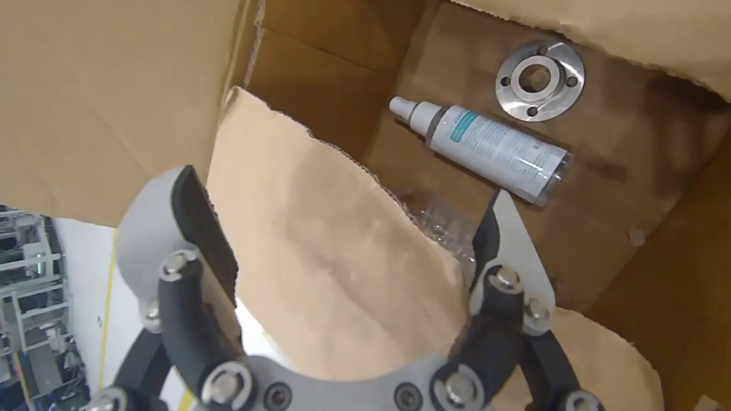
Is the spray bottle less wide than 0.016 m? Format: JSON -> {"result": false}
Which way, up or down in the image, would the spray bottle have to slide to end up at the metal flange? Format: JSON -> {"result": "up"}
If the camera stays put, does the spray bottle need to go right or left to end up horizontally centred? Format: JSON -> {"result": "left"}
